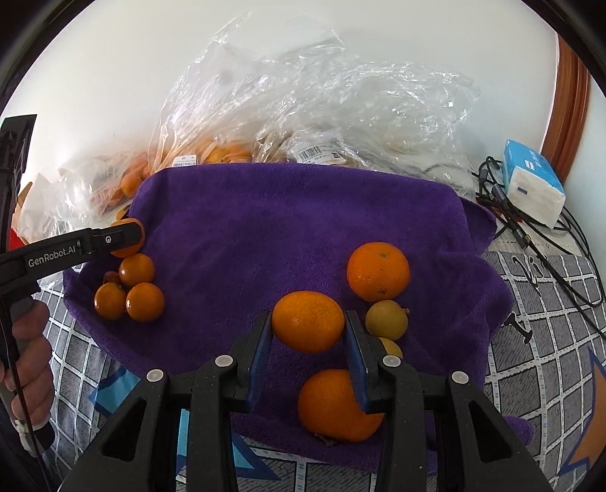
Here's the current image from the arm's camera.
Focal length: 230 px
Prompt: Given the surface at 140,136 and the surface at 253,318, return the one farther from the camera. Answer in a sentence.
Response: Looking at the surface at 140,136 and the surface at 253,318, the one further back is the surface at 140,136.

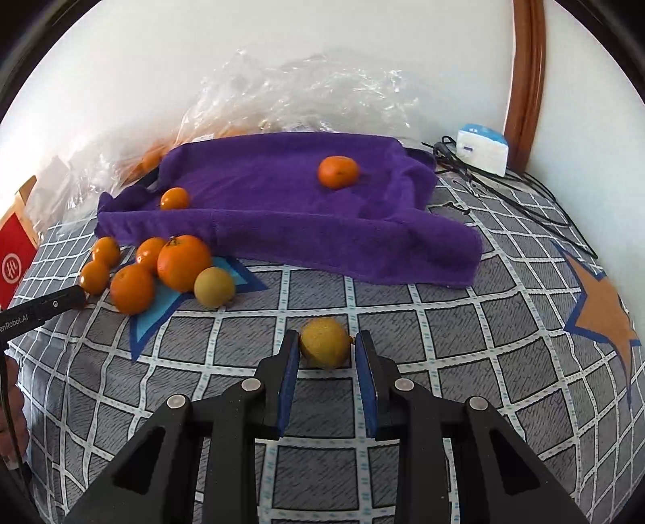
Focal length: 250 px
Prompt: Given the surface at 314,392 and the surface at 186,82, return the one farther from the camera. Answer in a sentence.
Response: Looking at the surface at 314,392 and the surface at 186,82, the one further back is the surface at 186,82.

